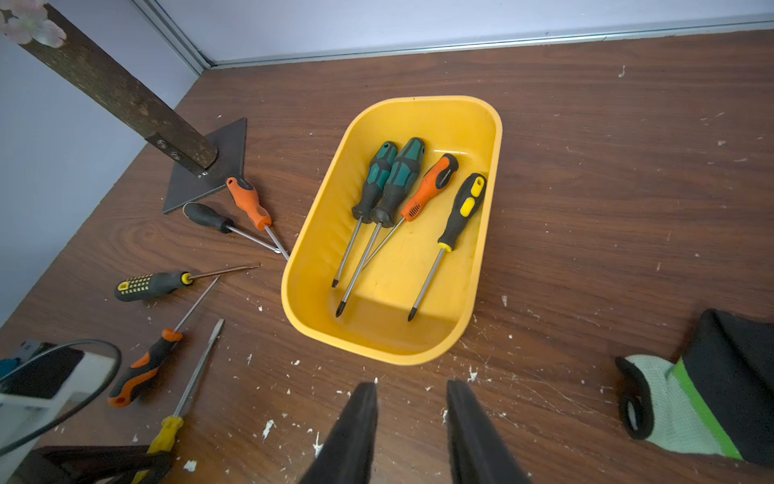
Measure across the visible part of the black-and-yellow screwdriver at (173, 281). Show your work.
Actual size ≈ 19.8 cm
Opposite edges: (114, 293), (259, 265)
Apparent size = sqrt((259 - 114)^2 + (293 - 265)^2) = 148 px
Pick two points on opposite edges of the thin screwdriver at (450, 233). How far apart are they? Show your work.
Actual size ≈ 15.6 cm
Opposite edges: (408, 320), (480, 174)
Apparent size = sqrt((480 - 408)^2 + (320 - 174)^2) = 163 px
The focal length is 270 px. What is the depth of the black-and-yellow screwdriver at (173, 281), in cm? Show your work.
Distance = focal length * actual size / apparent size = 270 * 19.8 / 148 = 36.1 cm
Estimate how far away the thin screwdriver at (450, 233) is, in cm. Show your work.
Distance = focal length * actual size / apparent size = 270 * 15.6 / 163 = 25.8 cm
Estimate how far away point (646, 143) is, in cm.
28.0
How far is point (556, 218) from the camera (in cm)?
26.9
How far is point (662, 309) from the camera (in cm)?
21.5
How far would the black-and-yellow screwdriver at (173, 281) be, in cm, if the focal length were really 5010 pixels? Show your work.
Distance = focal length * actual size / apparent size = 5010 * 19.8 / 148 = 670.3 cm
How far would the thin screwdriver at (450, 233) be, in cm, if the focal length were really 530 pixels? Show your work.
Distance = focal length * actual size / apparent size = 530 * 15.6 / 163 = 50.7 cm
